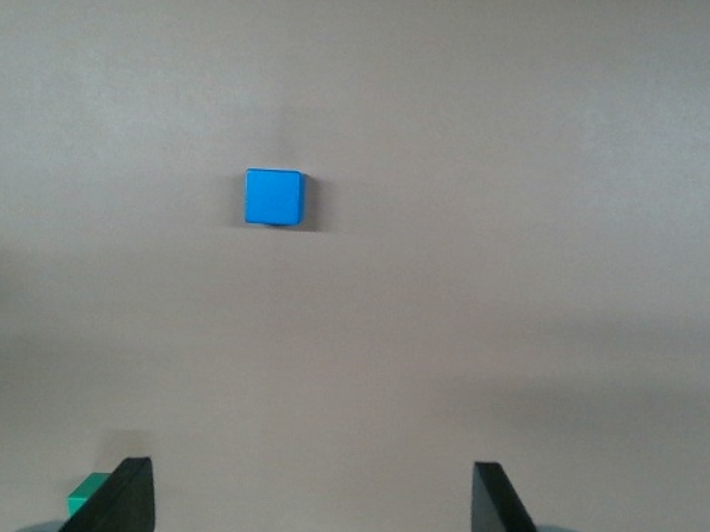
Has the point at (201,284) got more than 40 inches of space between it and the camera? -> No.
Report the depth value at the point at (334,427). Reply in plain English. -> About 22.5 inches from the camera.
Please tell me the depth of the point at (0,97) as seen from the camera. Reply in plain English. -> The depth is 21.4 inches.
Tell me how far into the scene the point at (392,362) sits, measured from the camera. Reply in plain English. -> Depth: 22.0 inches.
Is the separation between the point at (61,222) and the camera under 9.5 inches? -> No.
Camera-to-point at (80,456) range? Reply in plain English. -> I'd say 23.3 inches.
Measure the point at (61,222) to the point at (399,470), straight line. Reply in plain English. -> About 17.3 inches, straight-line.
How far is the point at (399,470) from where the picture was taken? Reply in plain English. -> Looks like 22.7 inches.
